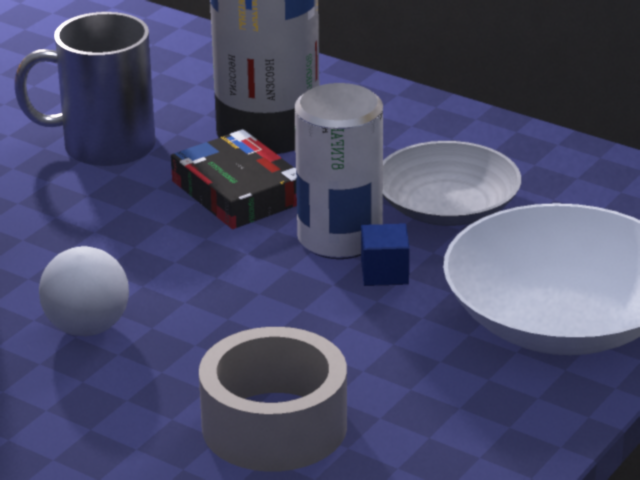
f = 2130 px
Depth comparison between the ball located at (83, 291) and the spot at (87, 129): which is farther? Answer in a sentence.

As for the ball located at (83, 291) and the spot at (87, 129), the farther away is the spot at (87, 129).

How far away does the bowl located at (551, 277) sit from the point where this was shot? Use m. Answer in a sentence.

The bowl located at (551, 277) sits 1.60 metres from the camera.

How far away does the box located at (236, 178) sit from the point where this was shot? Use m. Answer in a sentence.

Looking through the camera, the box located at (236, 178) is about 1.69 metres away.

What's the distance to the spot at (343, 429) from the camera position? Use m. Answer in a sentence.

In this image, the depth of the spot at (343, 429) is roughly 1.44 metres.

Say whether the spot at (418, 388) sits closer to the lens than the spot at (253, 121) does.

Yes.

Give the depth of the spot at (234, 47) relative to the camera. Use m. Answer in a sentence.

As far as I can tell, the spot at (234, 47) is 1.73 metres from the camera.

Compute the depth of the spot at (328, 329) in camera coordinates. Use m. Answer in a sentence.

In this image, the depth of the spot at (328, 329) is roughly 1.56 metres.

